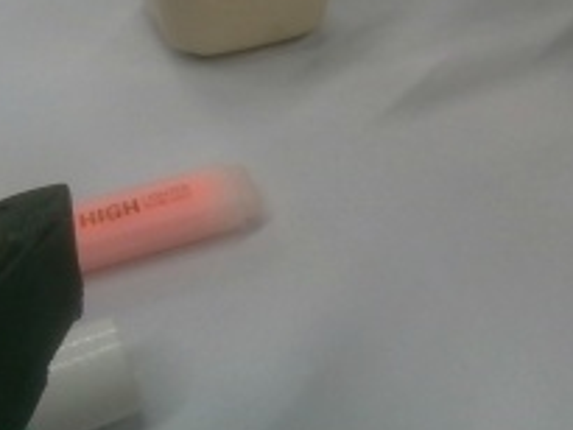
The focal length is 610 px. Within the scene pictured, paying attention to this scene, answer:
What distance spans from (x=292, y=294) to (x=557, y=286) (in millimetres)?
86

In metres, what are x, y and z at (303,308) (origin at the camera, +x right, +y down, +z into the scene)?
(0.005, 0.029, 0.191)

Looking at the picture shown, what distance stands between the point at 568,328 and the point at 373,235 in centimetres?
6.7

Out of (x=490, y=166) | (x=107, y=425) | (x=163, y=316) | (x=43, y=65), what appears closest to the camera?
(x=107, y=425)

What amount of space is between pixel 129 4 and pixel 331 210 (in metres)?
0.173

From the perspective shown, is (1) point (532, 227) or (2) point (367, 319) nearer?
(2) point (367, 319)

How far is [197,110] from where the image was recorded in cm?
25.4

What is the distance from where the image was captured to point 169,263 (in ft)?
0.660

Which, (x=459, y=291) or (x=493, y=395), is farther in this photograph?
(x=459, y=291)

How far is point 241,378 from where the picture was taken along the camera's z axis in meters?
0.176

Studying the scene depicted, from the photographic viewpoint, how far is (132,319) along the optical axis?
0.615ft

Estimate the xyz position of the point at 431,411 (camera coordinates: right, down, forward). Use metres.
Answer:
(0.040, 0.054, 0.171)

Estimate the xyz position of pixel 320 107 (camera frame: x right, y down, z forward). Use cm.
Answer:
(1.4, -4.6, 25.8)

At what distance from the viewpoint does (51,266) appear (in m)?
0.083

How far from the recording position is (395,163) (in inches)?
9.27

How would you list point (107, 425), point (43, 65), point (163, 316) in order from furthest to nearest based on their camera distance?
point (43, 65)
point (163, 316)
point (107, 425)

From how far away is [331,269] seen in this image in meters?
0.202

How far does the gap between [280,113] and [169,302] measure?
0.330 ft

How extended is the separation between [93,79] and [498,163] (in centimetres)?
17.7

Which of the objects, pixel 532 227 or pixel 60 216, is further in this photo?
pixel 532 227

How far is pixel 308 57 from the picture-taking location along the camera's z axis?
282 millimetres

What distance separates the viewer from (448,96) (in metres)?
0.265

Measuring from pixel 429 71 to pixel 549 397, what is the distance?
15.7 cm
